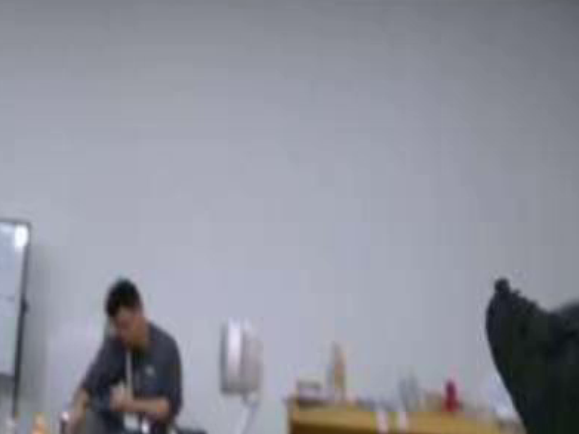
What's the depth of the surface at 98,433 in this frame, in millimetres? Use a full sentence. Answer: Relative to the camera, the surface at 98,433 sits at a depth of 3518mm.
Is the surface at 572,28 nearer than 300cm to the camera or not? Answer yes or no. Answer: No
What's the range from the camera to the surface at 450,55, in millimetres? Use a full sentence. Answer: Measured from the camera, the surface at 450,55 is 5631mm away.
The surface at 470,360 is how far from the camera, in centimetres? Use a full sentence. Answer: The surface at 470,360 lies at roughly 522.5cm from the camera.
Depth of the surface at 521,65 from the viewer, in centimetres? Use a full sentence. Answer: From the viewpoint of this photo, the surface at 521,65 is 563.0cm away.
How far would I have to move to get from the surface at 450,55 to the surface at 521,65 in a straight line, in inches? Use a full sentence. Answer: The surface at 521,65 lies at a distance from the surface at 450,55 of about 19.3in.
